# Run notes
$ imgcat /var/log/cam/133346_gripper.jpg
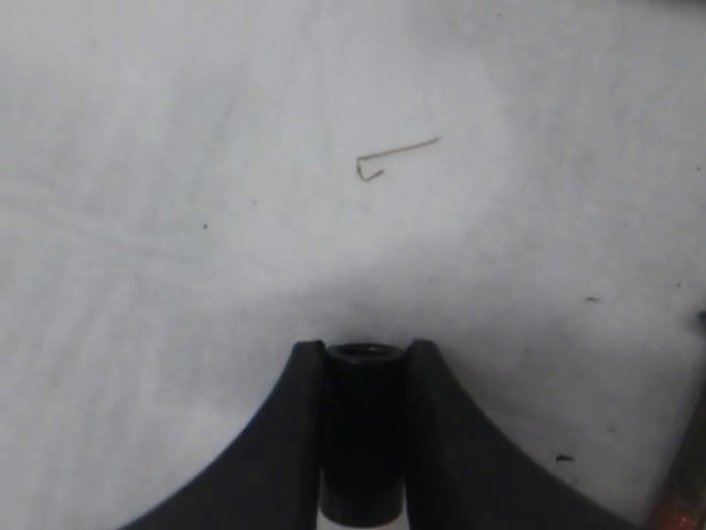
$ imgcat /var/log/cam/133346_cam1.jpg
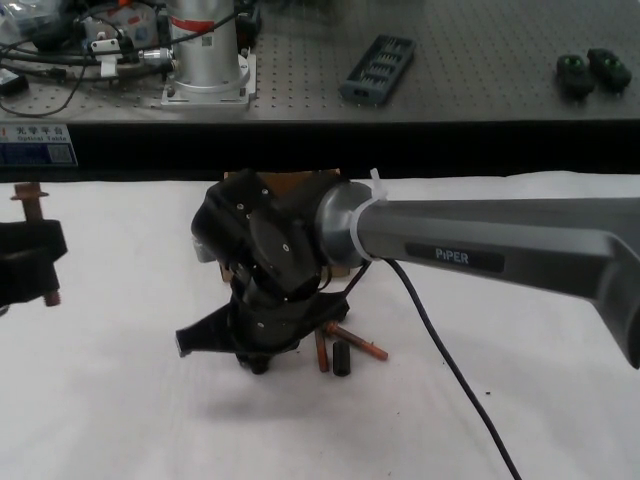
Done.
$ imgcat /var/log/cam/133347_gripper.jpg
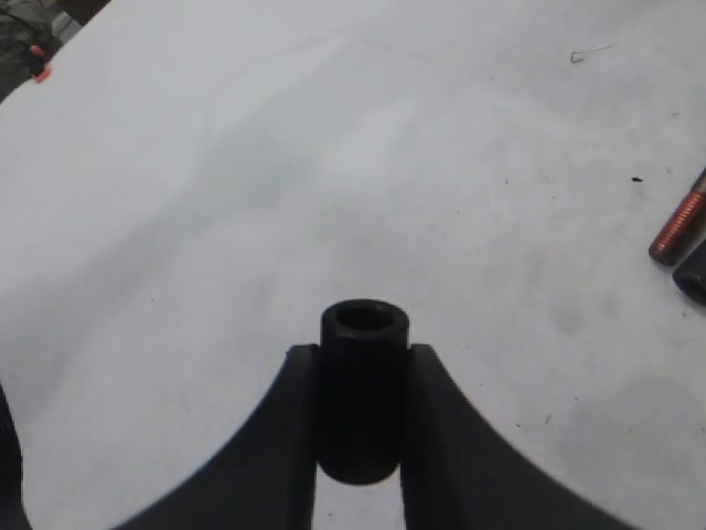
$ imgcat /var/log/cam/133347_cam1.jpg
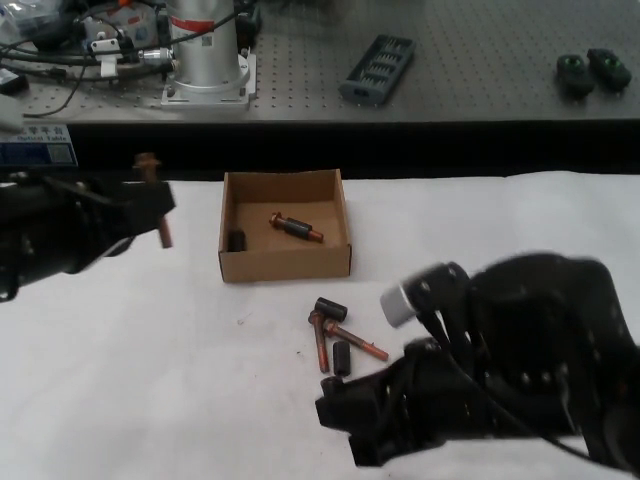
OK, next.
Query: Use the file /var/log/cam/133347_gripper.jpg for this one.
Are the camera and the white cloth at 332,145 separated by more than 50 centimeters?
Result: No.
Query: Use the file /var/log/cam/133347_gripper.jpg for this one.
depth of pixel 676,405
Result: Approximately 18 centimeters.
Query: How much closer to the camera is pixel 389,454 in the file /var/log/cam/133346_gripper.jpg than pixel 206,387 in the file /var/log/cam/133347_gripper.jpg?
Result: 16 centimeters.
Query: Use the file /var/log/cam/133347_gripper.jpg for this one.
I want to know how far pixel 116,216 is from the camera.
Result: Approximately 37 centimeters.
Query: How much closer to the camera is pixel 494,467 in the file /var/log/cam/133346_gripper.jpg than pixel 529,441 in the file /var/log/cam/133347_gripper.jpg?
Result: 12 centimeters.
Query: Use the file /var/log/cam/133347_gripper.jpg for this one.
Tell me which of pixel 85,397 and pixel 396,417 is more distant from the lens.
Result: Pixel 85,397.
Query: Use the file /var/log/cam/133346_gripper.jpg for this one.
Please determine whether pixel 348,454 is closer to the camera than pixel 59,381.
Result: Yes.
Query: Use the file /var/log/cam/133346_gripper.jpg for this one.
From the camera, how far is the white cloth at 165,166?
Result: Approximately 13 centimeters.
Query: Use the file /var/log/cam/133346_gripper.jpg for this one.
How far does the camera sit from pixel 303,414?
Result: Approximately 8 centimeters.
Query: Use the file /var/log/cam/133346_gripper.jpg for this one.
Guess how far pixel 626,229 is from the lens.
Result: Approximately 12 centimeters.
